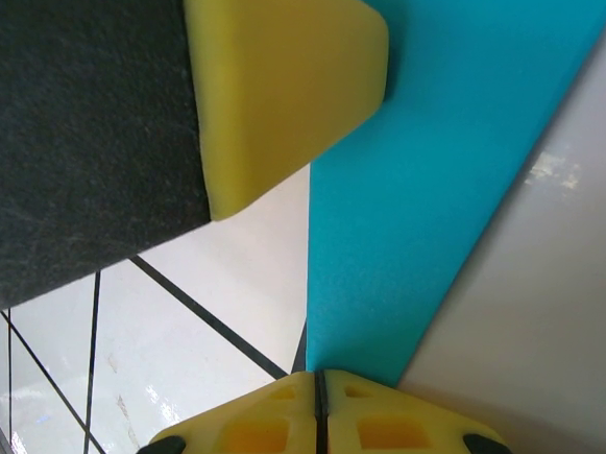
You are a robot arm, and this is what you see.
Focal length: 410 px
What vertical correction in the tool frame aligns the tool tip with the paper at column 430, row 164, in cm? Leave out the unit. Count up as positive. 5.3
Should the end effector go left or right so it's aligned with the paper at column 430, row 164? right
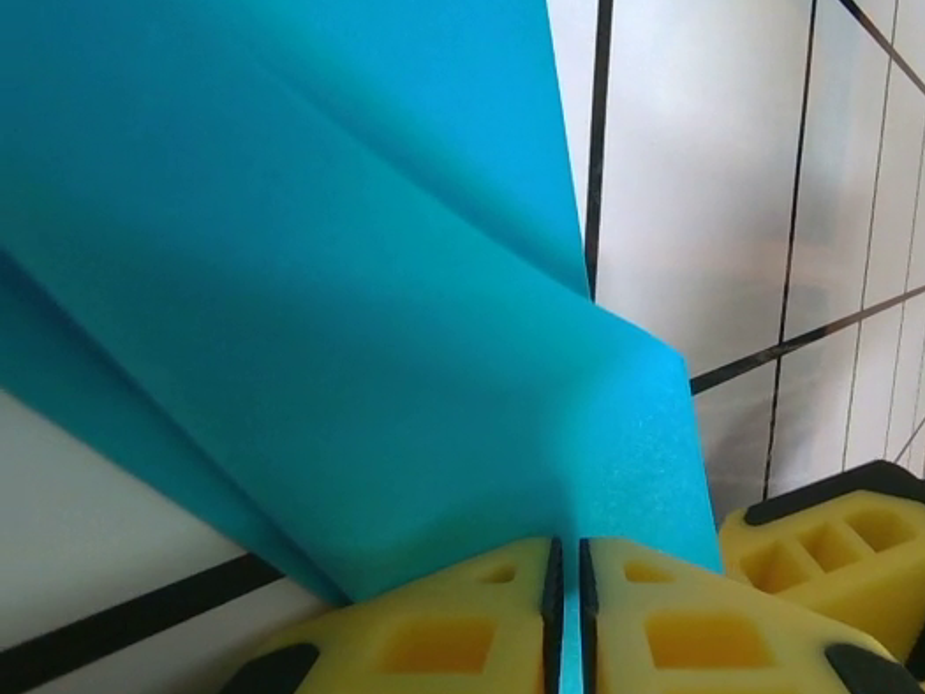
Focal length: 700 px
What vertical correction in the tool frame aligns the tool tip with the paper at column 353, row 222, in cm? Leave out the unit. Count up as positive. 5.1
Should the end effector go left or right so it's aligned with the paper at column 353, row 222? left
